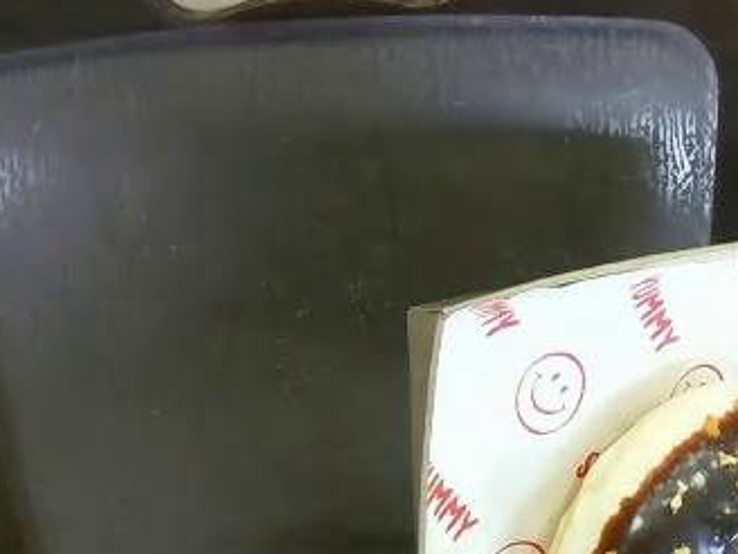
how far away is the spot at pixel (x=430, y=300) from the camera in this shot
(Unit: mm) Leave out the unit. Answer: 265
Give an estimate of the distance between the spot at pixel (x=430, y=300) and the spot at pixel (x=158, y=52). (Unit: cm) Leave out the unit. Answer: 11.8
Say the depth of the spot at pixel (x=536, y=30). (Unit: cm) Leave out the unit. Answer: 24.3
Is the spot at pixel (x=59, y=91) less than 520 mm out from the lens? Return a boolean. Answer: True
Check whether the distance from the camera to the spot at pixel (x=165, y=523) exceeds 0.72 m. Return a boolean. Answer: False
